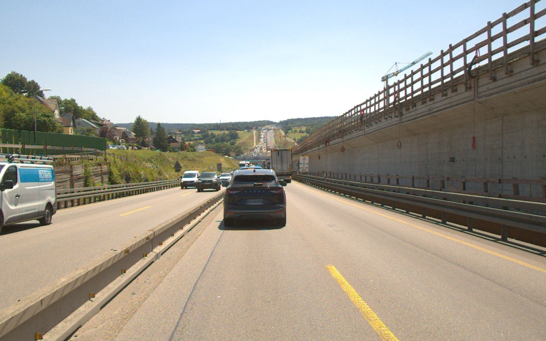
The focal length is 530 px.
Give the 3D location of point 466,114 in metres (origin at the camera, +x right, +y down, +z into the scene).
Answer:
(7.87, -2.18, 21.89)

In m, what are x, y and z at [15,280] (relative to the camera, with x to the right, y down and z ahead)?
(-3.86, 1.56, 7.92)

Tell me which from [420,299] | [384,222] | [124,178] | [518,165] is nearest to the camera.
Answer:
[420,299]

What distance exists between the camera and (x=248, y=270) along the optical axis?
334 inches

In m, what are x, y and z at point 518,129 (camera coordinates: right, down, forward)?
(8.54, -1.37, 18.74)

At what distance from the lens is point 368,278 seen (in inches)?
309

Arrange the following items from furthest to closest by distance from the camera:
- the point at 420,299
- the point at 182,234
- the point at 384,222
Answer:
1. the point at 384,222
2. the point at 182,234
3. the point at 420,299

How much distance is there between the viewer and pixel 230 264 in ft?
29.4

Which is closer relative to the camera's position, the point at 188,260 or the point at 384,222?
the point at 188,260

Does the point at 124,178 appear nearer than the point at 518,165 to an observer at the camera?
No

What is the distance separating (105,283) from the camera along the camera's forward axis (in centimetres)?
637

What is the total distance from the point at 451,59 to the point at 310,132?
56.3 metres

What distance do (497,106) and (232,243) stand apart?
1215 cm

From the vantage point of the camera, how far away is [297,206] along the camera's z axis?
24.4 meters

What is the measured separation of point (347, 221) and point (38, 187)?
31.6 feet

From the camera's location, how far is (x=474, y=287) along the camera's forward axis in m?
7.20

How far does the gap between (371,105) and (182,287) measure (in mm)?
31085

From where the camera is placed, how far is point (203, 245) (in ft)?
37.4

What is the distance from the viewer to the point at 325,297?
6611mm

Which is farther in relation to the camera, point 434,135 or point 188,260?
point 434,135

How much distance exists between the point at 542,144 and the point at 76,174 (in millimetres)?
25365

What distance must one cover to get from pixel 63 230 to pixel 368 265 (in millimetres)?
10169

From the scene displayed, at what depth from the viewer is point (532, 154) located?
17.8m
